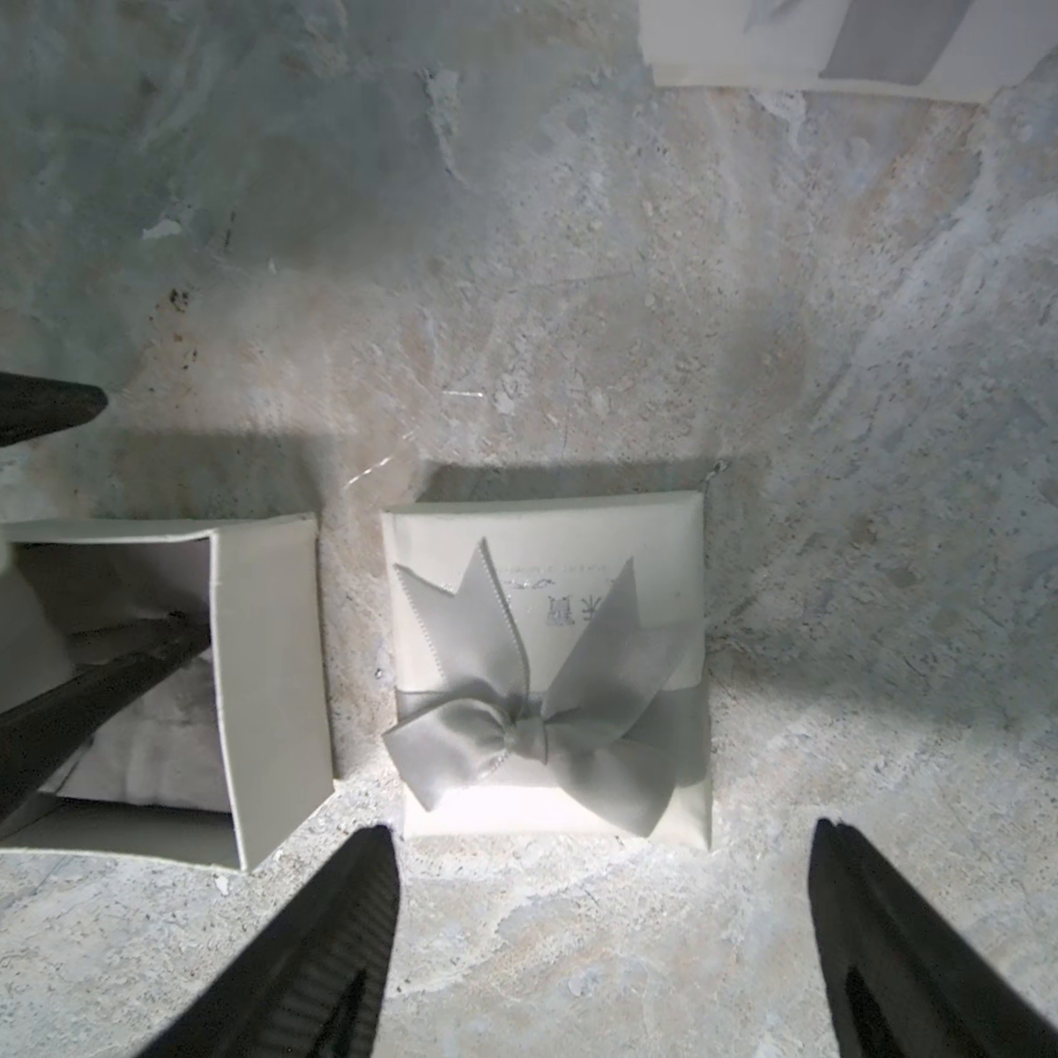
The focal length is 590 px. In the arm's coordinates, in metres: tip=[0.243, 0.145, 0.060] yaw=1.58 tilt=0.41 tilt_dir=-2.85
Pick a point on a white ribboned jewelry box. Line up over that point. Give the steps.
White ribboned jewelry box: pixel (561, 545)
Spot straight below the gripper: (610, 773)
Offset right in the picture ≈ -0.012 m
Offset up in the picture ≈ 0.043 m
Picture right, in the arm's axes = (cos(yaw), sin(yaw)) = (cos(1.58), sin(1.58)) = (-0.009, 1.000)
Picture up, in the arm's axes = (-sin(yaw), cos(yaw)) = (-1.000, -0.009)
Move = offset right × picture right + offset up × picture up = -0.012 × (-0.009, 1.000) + 0.043 × (-1.000, -0.009) = (-0.043, -0.012) m
Target = tip + move = (0.243, 0.145) + (-0.043, -0.012) = (0.200, 0.133) m
Length of the move = √((-0.043)² + (-0.012)²) = 0.045 m
Already lined up (within 0.02 m)? 0.045 ≥ 0.02, so no
